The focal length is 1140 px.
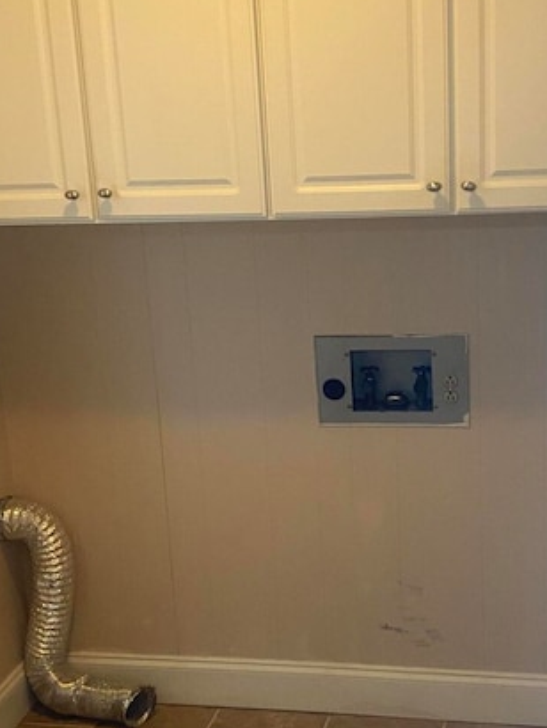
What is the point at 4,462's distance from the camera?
3293 mm

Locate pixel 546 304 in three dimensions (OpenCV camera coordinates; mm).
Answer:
(686, -149, 2839)

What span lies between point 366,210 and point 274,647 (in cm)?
134

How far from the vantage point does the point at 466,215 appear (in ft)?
9.23

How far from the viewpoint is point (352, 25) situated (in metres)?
2.54

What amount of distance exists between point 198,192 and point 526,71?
0.79 metres

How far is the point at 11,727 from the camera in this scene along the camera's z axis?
3.26 m

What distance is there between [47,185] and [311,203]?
0.64 m

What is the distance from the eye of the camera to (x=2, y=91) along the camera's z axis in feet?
9.01

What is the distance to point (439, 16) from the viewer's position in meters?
2.48

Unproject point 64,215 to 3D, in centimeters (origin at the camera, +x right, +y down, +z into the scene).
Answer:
(-49, -35, 277)

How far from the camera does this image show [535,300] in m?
2.84

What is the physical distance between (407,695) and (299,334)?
1057mm

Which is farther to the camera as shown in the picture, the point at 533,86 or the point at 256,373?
the point at 256,373

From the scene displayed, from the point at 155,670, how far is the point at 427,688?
807mm

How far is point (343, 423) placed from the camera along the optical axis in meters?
3.04

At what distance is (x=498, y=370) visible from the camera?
290 centimetres

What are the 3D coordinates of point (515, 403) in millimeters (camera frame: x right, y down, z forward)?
(626, 103, 2906)

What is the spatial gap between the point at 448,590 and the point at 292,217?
1124mm

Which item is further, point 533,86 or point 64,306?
point 64,306

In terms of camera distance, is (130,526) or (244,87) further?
(130,526)
